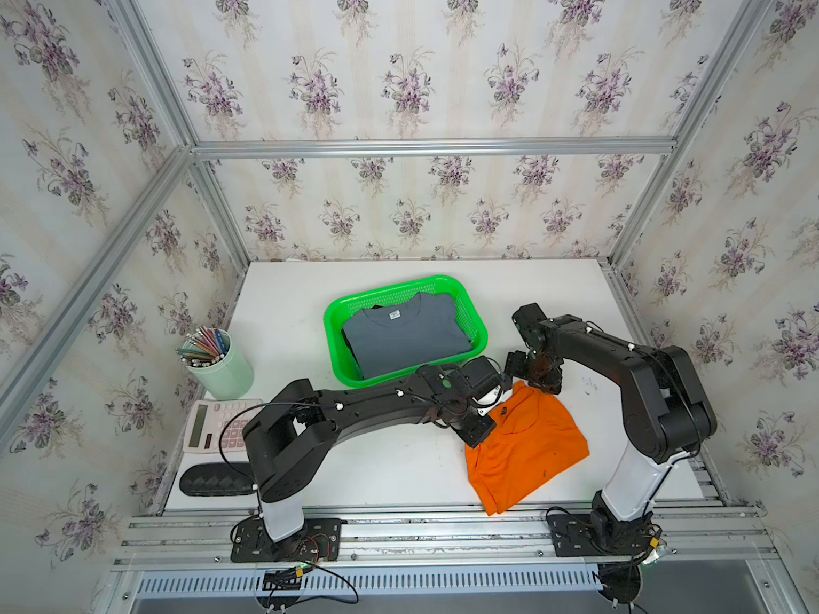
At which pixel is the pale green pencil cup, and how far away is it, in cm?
(211, 354), 89.2 cm
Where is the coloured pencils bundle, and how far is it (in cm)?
(207, 346), 88.3 cm
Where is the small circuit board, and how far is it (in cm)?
(283, 580), 73.0 cm
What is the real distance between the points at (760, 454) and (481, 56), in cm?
99.7
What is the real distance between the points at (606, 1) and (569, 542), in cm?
105.2
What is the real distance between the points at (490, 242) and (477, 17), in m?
0.603
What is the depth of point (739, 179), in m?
0.826
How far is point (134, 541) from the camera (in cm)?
76.3
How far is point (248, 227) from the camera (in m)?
1.186
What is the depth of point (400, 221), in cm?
117.1
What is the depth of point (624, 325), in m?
1.091
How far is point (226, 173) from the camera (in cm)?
104.4
